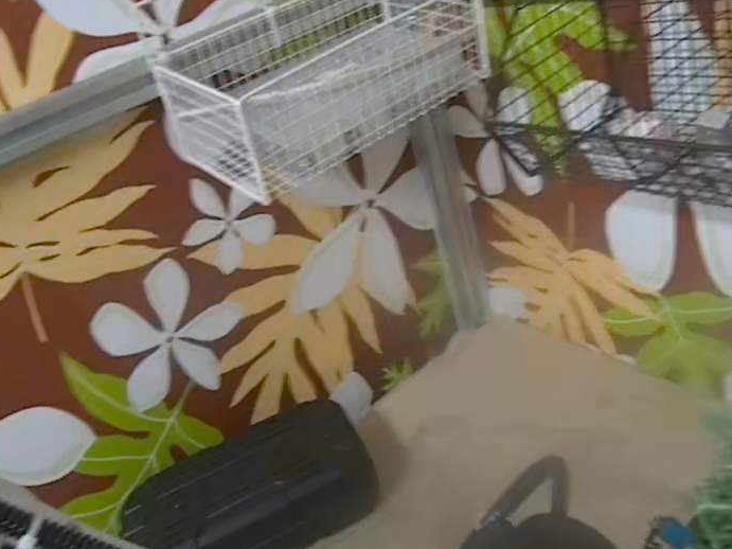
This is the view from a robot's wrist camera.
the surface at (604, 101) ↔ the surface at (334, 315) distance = 0.38 meters
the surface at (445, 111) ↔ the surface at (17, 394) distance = 0.53 meters
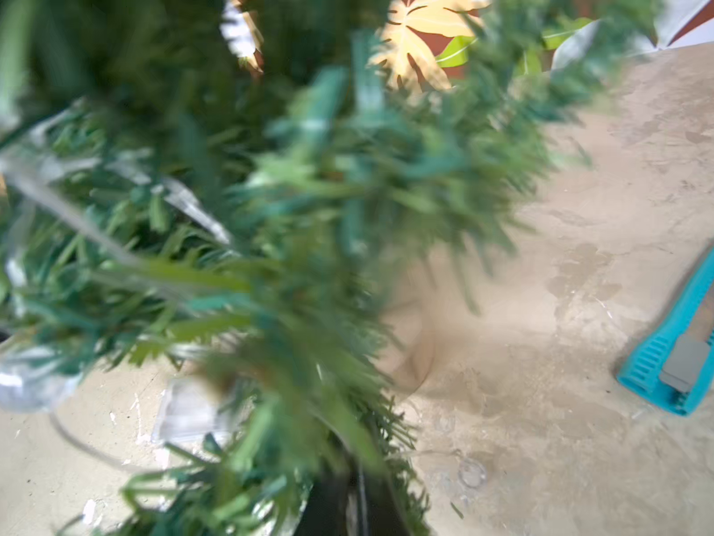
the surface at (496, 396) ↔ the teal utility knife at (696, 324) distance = 0.13 meters
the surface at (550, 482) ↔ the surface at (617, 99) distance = 0.39 meters
